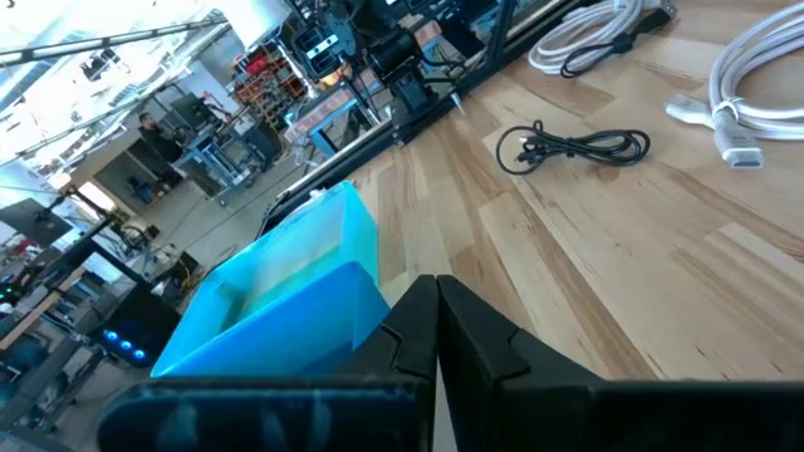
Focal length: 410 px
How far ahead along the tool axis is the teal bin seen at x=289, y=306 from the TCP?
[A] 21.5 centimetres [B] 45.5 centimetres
A
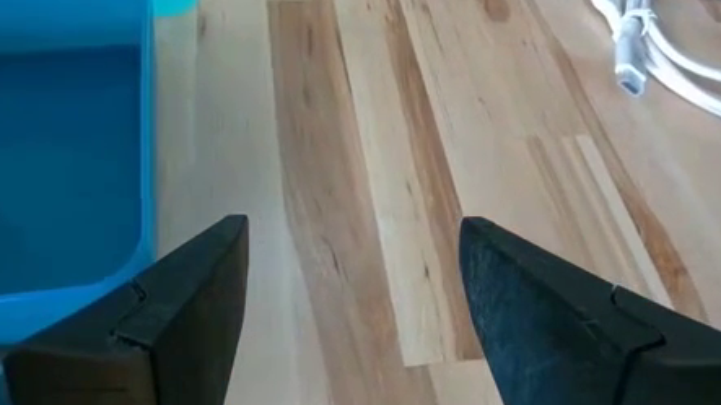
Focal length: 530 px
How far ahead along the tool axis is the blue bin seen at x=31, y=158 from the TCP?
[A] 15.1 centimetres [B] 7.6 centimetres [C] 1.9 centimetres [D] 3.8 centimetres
A
